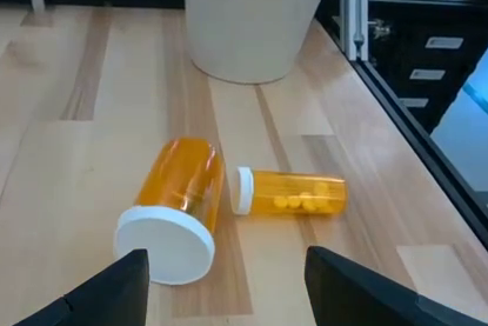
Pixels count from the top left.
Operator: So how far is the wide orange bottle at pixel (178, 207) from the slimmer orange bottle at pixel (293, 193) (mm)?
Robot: 77 millimeters
